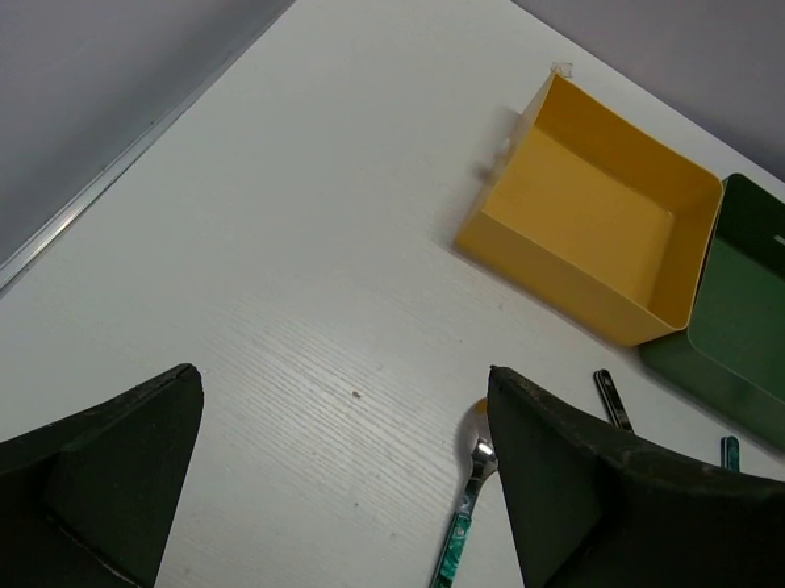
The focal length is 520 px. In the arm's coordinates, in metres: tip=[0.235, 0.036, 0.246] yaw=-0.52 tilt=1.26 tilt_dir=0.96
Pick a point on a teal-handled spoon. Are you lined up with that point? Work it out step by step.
Teal-handled spoon: at (459, 546)
Going straight down, the gripper lands at: (266, 460)
Offset right in the picture ≈ 0.140 m
Offset up in the picture ≈ -0.058 m
Picture right, in the arm's axes = (cos(yaw), sin(yaw)) = (cos(-0.52), sin(-0.52)) = (0.868, -0.497)
Picture up, in the arm's axes = (-sin(yaw), cos(yaw)) = (0.497, 0.868)
Move = offset right * picture right + offset up * picture up = 0.140 * (0.868, -0.497) + (-0.058) * (0.497, 0.868) = (0.093, -0.120) m
New position = tip + move = (0.235, 0.036) + (0.093, -0.120) = (0.328, -0.084) m
Distance to move = sqrt(0.093^2 + (-0.120)^2) = 0.152 m
Lined up (within 0.02 m)? 0.152 >= 0.02, so no
